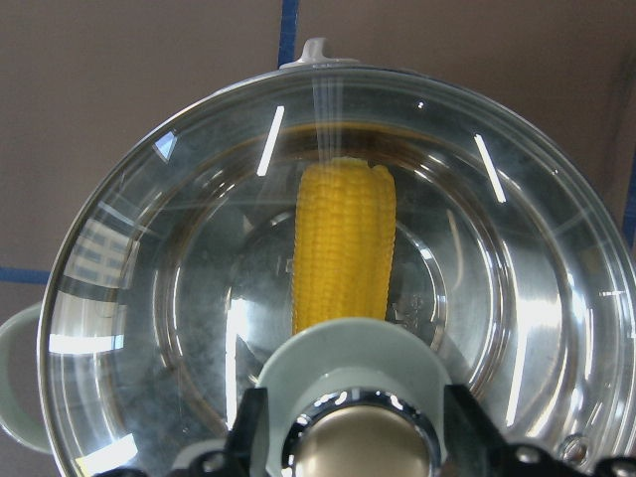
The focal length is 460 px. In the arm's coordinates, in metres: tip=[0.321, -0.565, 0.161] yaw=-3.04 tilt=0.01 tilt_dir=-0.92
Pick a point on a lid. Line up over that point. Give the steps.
Lid: pixel (169, 305)
Where the gripper would land: (355, 408)
Error right in the image ≈ -0.096 m
Error up in the image ≈ 0.017 m
Image right, in the arm's axes = (cos(yaw), sin(yaw)) = (cos(-3.04), sin(-3.04)) = (-0.995, -0.101)
Image up, in the arm's axes = (-sin(yaw), cos(yaw)) = (0.101, -0.995)
Move = error right × image right + error up × image up = -0.096 × (-0.995, -0.101) + 0.017 × (0.101, -0.995) = (0.097, -0.007) m
Goal = tip + move = (0.321, -0.565) + (0.097, -0.007) = (0.418, -0.572) m
Length of the move = √(0.097² + (-0.007)²) = 0.097 m
Lined up before moving (within 0.02 m)? 0.097 ≥ 0.02, so no
